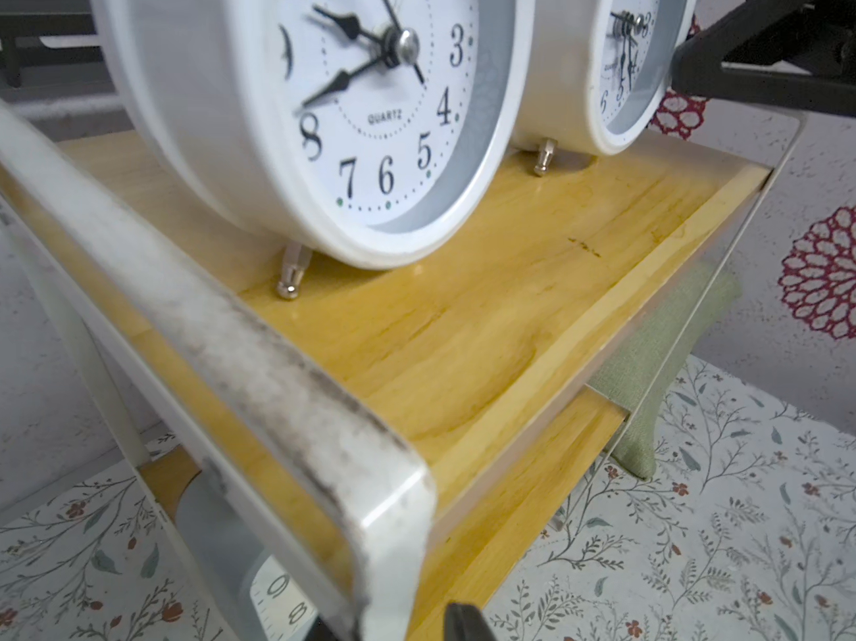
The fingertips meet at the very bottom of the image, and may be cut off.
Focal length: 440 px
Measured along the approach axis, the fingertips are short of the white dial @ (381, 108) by 56 mm.
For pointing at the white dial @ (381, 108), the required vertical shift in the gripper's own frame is up.
